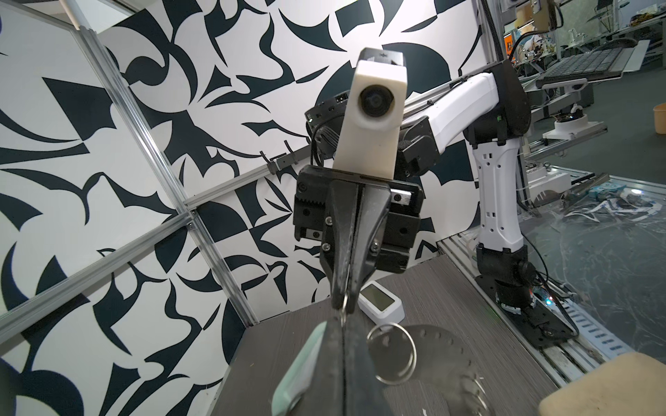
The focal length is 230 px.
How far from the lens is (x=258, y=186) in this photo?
744 mm

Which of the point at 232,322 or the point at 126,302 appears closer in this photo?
the point at 126,302

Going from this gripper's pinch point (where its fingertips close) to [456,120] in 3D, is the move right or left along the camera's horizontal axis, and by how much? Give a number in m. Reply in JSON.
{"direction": "right", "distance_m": 0.176}

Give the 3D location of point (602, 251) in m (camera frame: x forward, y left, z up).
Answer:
(0.533, -0.598, -0.114)

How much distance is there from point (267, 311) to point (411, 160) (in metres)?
0.81

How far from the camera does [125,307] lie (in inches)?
20.00

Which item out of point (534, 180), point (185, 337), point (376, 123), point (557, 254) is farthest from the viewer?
point (534, 180)

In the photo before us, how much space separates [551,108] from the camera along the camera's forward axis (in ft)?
2.27

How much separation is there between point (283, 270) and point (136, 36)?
2.499ft

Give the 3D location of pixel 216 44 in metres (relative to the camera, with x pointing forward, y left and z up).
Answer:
(0.641, 0.344, 0.397)

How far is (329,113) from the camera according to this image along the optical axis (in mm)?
235

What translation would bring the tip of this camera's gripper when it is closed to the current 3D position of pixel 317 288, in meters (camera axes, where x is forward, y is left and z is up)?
(0.750, 0.084, -0.254)

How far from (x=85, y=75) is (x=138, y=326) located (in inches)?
23.56

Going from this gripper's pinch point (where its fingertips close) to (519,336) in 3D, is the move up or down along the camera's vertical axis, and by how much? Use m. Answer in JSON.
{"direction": "down", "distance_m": 0.198}

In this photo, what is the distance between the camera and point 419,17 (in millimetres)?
638

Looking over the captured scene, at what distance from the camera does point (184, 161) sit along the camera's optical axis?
71.9cm

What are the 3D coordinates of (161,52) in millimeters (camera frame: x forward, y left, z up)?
(643, 501, 377)

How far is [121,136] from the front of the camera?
0.63 meters

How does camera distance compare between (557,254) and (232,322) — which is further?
(232,322)

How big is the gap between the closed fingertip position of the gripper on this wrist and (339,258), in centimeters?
3.6

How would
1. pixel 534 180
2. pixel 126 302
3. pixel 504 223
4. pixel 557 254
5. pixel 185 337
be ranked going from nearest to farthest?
pixel 504 223
pixel 126 302
pixel 557 254
pixel 185 337
pixel 534 180

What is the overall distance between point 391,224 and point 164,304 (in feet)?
2.23

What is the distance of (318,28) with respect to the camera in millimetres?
637

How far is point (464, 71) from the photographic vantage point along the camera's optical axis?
0.67 meters

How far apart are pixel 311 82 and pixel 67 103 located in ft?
1.86

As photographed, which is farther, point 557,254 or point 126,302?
point 557,254

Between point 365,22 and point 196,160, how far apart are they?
0.62 m
